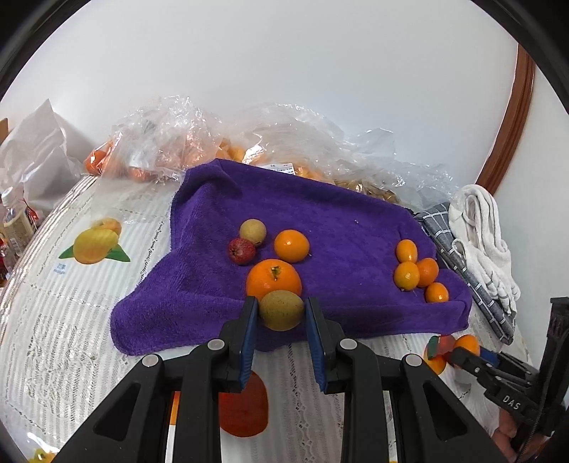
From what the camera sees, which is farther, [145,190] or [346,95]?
[346,95]

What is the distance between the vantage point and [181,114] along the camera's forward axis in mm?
244

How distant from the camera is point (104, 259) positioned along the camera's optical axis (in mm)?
152

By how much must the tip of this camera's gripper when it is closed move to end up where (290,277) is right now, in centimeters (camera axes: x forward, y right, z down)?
(2.4, 0.7, -1.3)

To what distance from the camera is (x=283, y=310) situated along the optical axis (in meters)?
0.11

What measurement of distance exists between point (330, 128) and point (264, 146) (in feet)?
0.39

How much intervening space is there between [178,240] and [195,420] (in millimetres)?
146

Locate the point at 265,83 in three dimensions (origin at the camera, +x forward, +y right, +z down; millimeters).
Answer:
(299, -28, -280)

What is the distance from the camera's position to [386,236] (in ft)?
1.02

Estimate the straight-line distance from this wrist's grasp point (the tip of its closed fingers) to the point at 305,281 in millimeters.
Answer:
74

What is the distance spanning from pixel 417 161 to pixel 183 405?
1.871ft

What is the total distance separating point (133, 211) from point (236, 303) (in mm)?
177

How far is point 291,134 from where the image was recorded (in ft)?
1.02

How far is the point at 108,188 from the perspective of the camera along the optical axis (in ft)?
0.72

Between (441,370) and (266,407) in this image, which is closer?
(266,407)

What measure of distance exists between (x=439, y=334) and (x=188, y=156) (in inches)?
15.40

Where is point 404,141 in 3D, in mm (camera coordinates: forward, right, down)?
(385, 273, -232)

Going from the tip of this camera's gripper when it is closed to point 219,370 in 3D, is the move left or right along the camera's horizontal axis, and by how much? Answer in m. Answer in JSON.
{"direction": "left", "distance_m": 0.022}

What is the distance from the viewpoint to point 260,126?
293 millimetres

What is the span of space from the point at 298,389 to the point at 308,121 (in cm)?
35.4

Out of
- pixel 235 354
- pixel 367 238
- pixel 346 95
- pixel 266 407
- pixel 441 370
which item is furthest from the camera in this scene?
pixel 346 95

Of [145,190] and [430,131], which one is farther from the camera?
[430,131]

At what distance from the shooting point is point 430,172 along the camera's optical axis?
31.3cm

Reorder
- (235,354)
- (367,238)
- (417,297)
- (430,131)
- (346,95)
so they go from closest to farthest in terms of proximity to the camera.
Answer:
(235,354), (417,297), (367,238), (346,95), (430,131)

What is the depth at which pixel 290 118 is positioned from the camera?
0.999 feet

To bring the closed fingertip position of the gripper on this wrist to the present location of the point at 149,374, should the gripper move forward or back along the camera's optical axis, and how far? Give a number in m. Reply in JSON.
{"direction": "back", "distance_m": 0.076}

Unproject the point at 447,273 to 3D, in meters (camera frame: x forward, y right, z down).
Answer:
(0.241, 0.234, 0.037)
